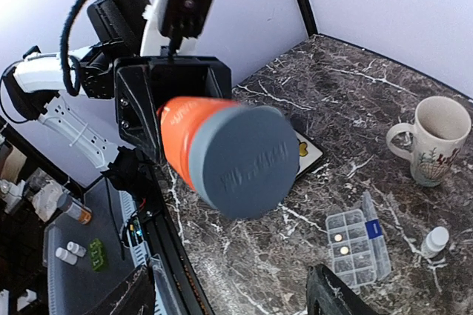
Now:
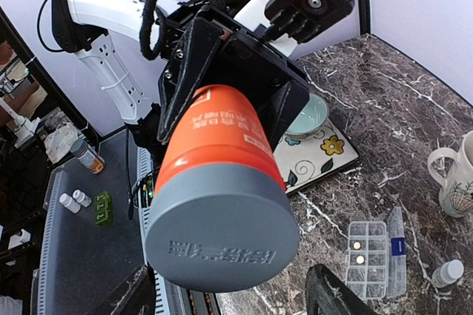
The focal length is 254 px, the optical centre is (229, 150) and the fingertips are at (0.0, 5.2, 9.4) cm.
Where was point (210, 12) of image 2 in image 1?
[123, 61]
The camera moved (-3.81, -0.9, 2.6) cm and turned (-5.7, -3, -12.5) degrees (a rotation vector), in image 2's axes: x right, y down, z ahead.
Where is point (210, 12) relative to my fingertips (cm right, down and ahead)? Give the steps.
In image 1: (123, 61)
Lens distortion: too large to triangulate
Depth by eye ≈ 16.4 cm
Right of the camera ≈ -1.3 cm
Down from the camera ≈ -9.9 cm
Offset = (right, down, depth) - fingertips = (-1.3, -9.9, 16.4) - (0.0, 5.2, 9.4) = (-1.3, -15.1, 7.0) cm
Between the fingers? no
